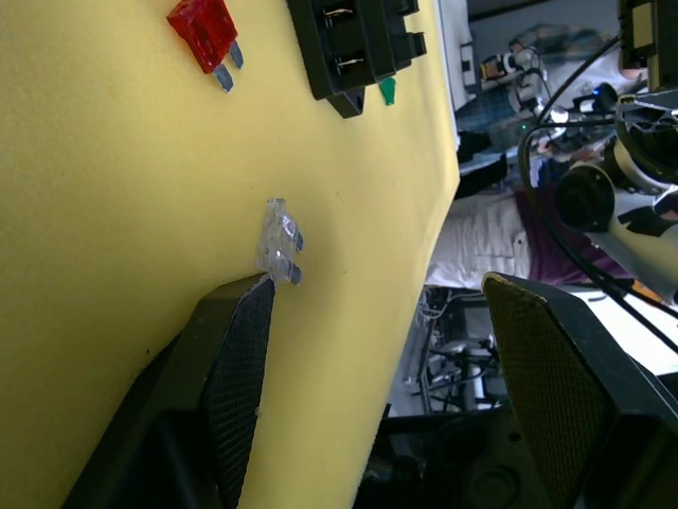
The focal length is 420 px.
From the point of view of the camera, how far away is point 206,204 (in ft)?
0.30

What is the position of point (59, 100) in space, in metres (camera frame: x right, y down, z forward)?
(-0.045, -0.025, 0.066)

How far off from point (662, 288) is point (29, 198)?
38.7cm

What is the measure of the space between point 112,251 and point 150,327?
0.60 inches

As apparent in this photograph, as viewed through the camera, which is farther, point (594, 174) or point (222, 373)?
point (594, 174)

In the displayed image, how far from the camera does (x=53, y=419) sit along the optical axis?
6.1 cm

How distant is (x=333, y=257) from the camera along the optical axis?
12.9cm

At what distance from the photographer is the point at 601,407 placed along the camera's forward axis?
0.06 meters

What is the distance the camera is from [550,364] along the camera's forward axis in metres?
0.07

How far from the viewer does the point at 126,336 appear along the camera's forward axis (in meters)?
0.07

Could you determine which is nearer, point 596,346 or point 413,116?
point 596,346

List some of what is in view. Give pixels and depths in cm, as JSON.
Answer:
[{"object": "grey fuse", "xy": [279, 242], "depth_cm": 10.4}]

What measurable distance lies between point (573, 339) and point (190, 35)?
3.70 inches

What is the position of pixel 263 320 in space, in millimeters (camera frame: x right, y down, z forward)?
(-14, 13, 79)

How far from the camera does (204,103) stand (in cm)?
9.4

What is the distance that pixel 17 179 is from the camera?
0.06 m

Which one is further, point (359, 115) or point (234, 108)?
point (359, 115)
